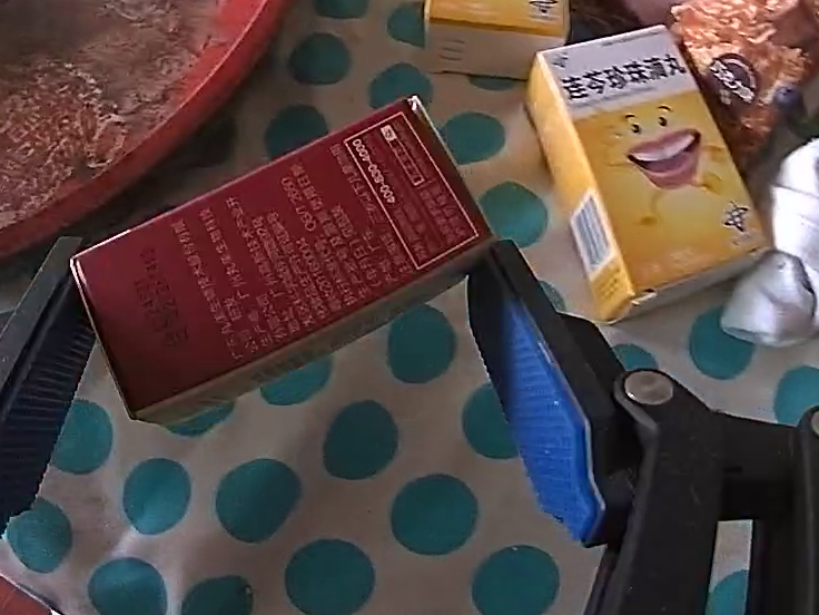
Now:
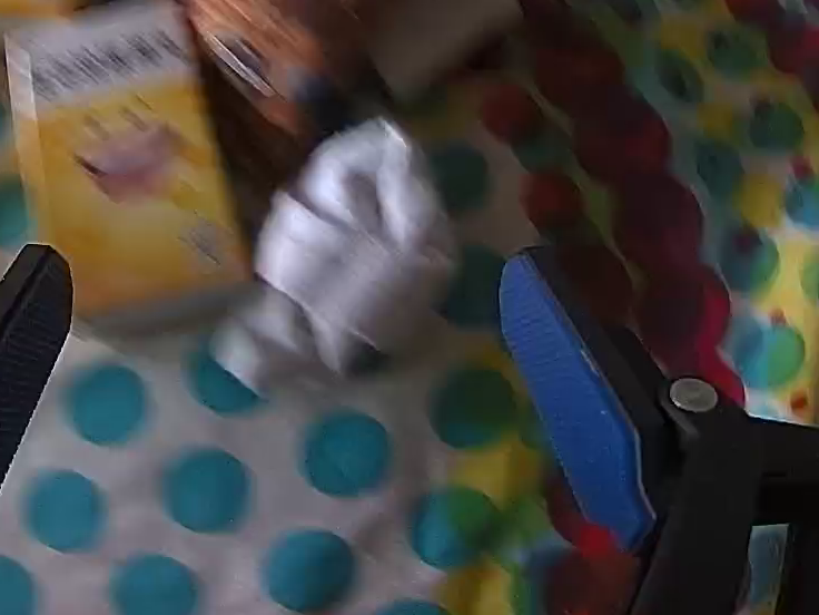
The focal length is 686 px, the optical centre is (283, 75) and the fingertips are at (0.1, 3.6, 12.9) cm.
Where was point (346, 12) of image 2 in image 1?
out of view
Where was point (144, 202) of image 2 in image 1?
[686, 189]
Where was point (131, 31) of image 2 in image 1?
[644, 49]
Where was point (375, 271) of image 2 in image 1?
out of view
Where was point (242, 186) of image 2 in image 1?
[743, 179]
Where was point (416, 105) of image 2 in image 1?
[812, 127]
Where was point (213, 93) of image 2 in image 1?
[709, 103]
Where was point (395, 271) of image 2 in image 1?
out of view
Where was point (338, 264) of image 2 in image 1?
out of view
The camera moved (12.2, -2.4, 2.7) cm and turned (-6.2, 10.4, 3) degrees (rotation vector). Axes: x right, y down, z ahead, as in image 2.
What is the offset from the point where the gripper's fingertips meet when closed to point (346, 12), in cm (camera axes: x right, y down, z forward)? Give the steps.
Same point in image 1: out of view, so can't triangulate
Depth by eye ≈ 16.3 cm
Right of the camera = (x - centre x) * depth / focal length = (346 - 283) * 16.3 / 686 = 1.5 cm
Down from the camera = (y - centre y) * depth / focal length = (12 - 75) * 16.3 / 686 = -1.5 cm
From the fingertips = (right, down, depth) - fingertips = (1.5, -1.5, 16.3) - (0.1, 3.6, 12.9) = (1.4, -5.1, 3.4) cm
Would closing now pinch that exact spot? no
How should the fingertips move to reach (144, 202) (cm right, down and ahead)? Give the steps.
Same point in image 1: (686, 189)
Lens distortion: too large to triangulate
Depth by eye ≈ 17.0 cm
Right of the camera = (x - centre x) * depth / focal length = (144 - 283) * 17.0 / 686 = -3.4 cm
Down from the camera = (y - centre y) * depth / focal length = (202 - 75) * 17.0 / 686 = 3.1 cm
From the fingertips = (right, down, depth) - fingertips = (-3.4, 3.1, 17.0) - (0.1, 3.6, 12.9) = (-3.5, -0.5, 4.1) cm
Would closing now pinch that exact spot? no
